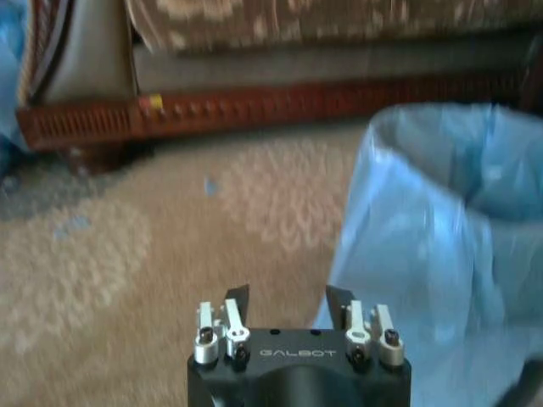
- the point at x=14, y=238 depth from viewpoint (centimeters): 58.2
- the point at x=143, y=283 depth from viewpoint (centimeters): 50.8
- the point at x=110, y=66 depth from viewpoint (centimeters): 66.3
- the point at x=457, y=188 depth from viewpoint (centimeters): 34.8
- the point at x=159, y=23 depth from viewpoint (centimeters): 60.0
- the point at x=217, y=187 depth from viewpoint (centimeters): 74.1
